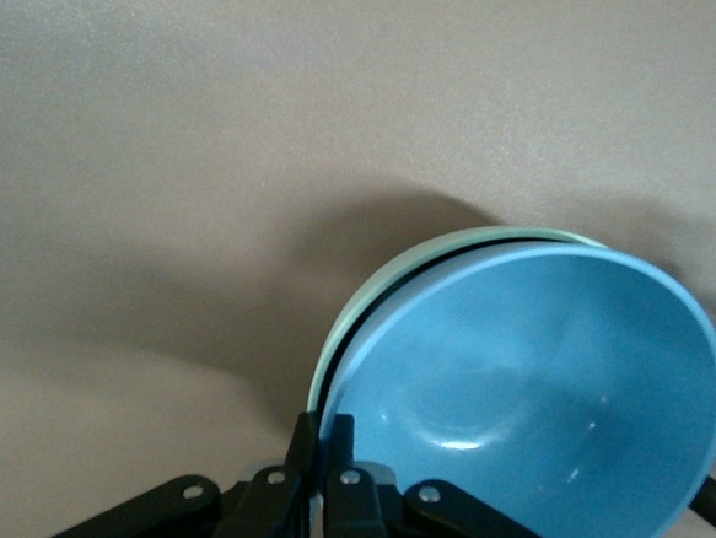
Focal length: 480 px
In the real scene, the point at x=91, y=173 and the blue bowl seen at x=534, y=385 are separated by 191 mm, point to point.
In the real scene, the point at x=625, y=350 and the point at x=676, y=173 are separated by 88 mm, point to point.
In the real scene, the point at x=295, y=155 and the point at x=172, y=342 are separated by 95 mm, point to point.
In the real scene, the point at x=163, y=306 and the point at x=328, y=262 are separated by 71 mm, point to point.
